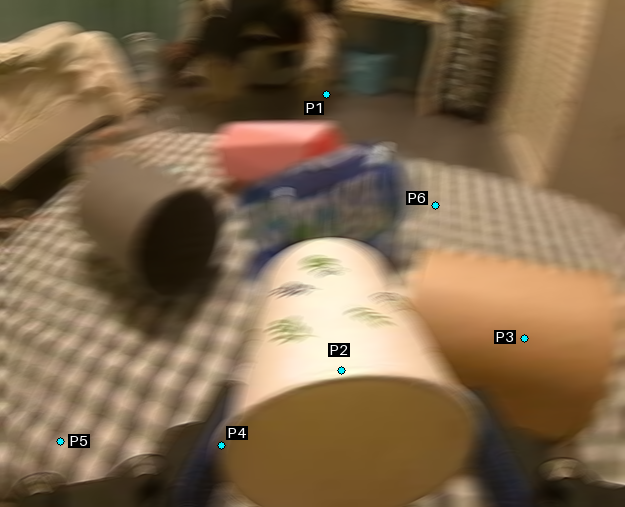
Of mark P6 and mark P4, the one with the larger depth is mark P6.
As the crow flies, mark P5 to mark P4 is 13.7 centimetres.
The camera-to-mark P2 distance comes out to 7.6 centimetres.
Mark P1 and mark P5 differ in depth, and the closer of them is mark P5.
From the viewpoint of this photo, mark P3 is 12.8 centimetres away.
